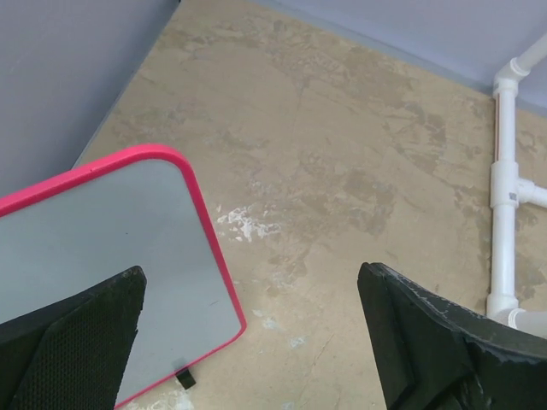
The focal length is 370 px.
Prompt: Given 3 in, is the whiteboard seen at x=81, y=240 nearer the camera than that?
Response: No

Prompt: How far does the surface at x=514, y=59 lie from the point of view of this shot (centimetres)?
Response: The range from the camera to the surface at x=514, y=59 is 53.8 cm.

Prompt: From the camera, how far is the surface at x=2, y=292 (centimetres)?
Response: The camera is separated from the surface at x=2, y=292 by 18.3 cm.

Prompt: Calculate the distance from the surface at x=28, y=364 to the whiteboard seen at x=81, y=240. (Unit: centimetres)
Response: The real-world distance between the surface at x=28, y=364 and the whiteboard seen at x=81, y=240 is approximately 11.9 cm.

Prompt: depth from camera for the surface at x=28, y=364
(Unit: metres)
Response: The distance between the lens and the surface at x=28, y=364 is 0.078 m.

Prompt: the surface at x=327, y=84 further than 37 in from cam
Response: No

